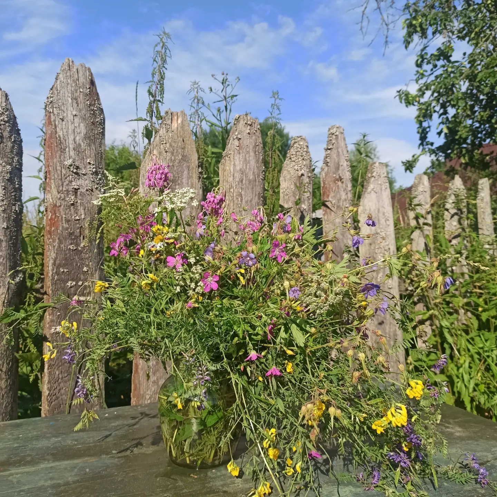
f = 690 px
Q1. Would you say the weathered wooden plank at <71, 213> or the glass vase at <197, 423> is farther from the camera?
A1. the weathered wooden plank

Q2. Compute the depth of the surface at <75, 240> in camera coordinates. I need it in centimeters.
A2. approximately 137.7 cm

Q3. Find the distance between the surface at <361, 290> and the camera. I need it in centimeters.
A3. approximately 101.8 cm

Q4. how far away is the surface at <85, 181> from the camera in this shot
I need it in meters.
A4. approximately 1.383 m

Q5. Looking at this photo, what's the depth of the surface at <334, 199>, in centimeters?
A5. approximately 154.6 cm

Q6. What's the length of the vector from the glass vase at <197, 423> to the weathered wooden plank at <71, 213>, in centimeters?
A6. approximately 56.1 cm

